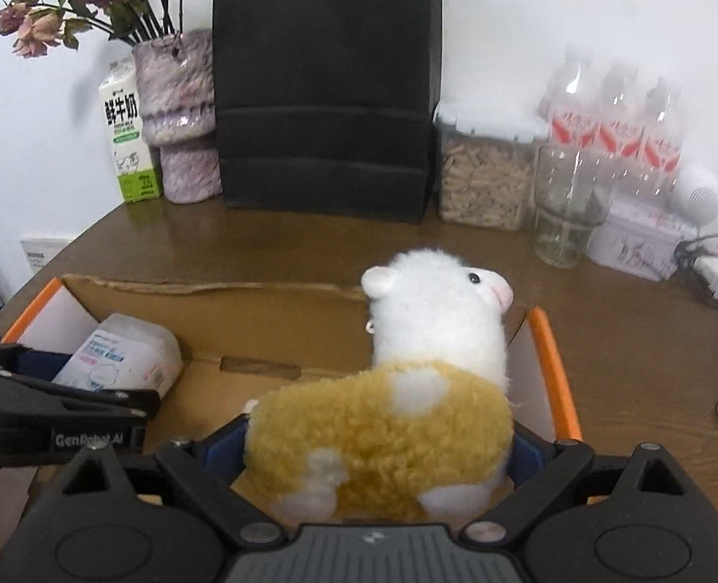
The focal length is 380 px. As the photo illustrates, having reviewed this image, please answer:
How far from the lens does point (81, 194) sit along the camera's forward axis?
0.697 meters

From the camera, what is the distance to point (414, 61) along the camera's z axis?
315 mm

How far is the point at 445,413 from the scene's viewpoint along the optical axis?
9.9 centimetres

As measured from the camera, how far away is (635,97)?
1.078ft

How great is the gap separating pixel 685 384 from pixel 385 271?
0.276 metres

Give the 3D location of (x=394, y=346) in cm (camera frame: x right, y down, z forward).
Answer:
(1.2, 1.9, 13.0)

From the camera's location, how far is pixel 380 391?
0.104 metres

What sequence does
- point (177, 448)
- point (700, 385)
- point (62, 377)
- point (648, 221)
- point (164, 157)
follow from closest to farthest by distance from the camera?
point (177, 448) < point (62, 377) < point (700, 385) < point (648, 221) < point (164, 157)

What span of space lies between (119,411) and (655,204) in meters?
0.528

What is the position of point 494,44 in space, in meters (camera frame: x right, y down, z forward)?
(0.156, -0.301, 0.371)

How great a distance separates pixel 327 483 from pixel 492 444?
48mm

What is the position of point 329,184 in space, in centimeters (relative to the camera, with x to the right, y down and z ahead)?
(-3.3, -11.9, 41.6)

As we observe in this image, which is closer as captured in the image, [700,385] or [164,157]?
[700,385]

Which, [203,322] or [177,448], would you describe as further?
[203,322]

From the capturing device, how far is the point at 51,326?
0.208m

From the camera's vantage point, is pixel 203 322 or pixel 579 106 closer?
pixel 203 322

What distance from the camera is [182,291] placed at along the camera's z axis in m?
0.223

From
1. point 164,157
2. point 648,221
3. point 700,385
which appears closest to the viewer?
point 700,385

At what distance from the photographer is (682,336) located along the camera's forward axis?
26.7 centimetres

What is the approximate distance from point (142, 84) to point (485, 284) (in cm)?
48.1

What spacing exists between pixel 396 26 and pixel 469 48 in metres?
0.136

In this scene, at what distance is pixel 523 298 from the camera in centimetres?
31.2

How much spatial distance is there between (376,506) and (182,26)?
548 mm
